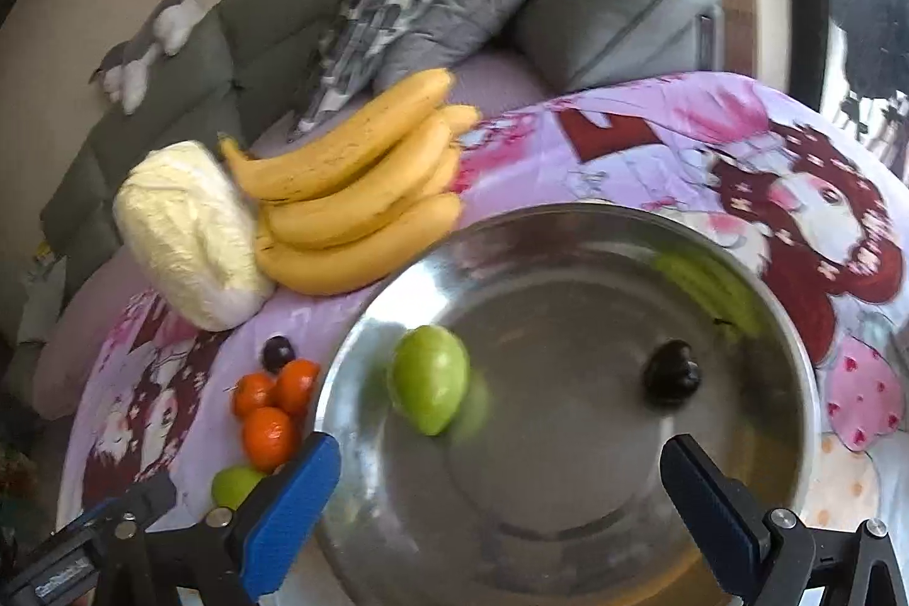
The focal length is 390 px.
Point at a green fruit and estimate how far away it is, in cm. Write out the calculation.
Position in the image: (428, 371)
Opposite edges: (407, 417), (450, 331)
Size in pixels = sqrt((450 - 407)^2 + (417 - 331)^2) = 96 px
Real size: about 4.7 cm
Distance from the camera = focal length * real size / size in pixels = 390 * 4.7 / 96 = 19.1 cm
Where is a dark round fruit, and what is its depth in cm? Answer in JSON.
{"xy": [670, 377], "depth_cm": 15.9}
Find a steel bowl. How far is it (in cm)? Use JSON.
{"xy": [520, 547], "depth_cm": 14.9}
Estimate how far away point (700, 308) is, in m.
0.182
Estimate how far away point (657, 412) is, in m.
0.168
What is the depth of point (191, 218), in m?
0.202
